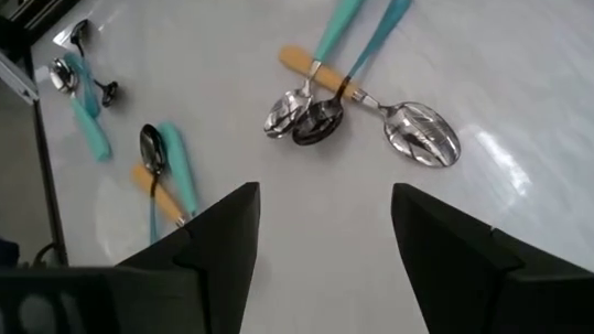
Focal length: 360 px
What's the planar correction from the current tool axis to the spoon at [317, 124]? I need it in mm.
9 to the right / 38 down
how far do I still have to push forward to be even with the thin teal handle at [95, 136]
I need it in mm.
311
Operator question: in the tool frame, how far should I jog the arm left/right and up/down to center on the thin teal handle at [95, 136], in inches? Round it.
10 to the left / 4 down
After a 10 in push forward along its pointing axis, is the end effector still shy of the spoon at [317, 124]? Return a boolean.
False
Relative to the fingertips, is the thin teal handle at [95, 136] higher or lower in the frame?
Higher
